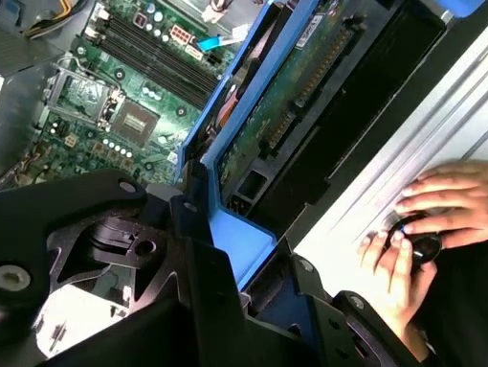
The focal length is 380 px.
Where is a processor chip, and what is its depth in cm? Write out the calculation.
Position in the image: (135, 124)
Opposite edges: (117, 113), (151, 131)
Apparent span = √((151 - 117)² + (131 - 113)²) = 38 px
Physical span ≈ 4.1 cm
Depth = focal length × physical span / apparent span = 380 × 4.1 / 38 = 41.0 cm
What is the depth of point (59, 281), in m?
0.095
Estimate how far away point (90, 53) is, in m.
0.387
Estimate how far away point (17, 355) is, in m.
0.067
